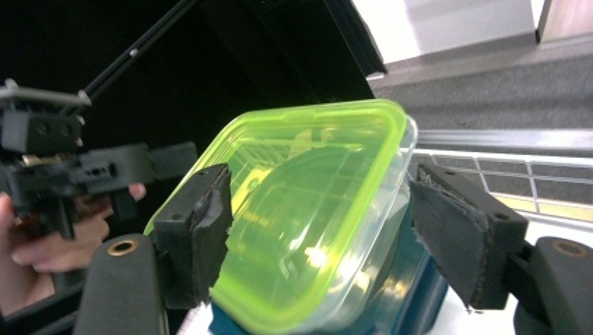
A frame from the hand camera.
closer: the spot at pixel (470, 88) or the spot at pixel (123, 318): The spot at pixel (123, 318)
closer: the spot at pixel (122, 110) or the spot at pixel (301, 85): The spot at pixel (122, 110)
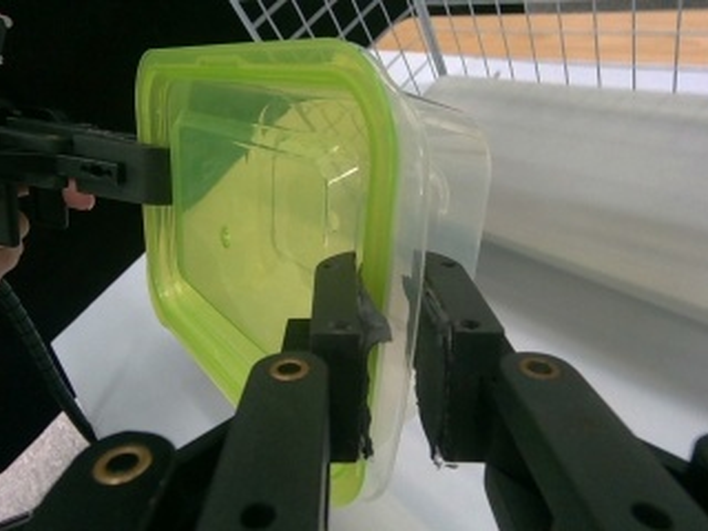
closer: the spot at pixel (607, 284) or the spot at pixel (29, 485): The spot at pixel (607, 284)
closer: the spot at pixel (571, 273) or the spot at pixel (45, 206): The spot at pixel (45, 206)
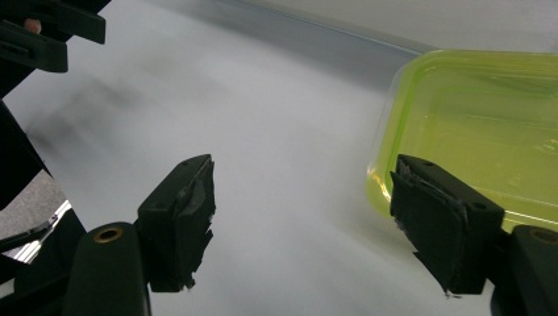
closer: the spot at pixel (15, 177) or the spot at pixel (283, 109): The spot at pixel (283, 109)
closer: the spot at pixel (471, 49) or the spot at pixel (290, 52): The spot at pixel (471, 49)
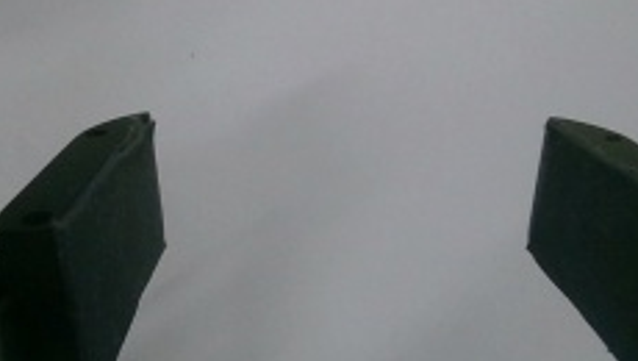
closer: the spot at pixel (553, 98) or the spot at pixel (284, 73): The spot at pixel (284, 73)
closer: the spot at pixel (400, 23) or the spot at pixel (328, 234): The spot at pixel (328, 234)
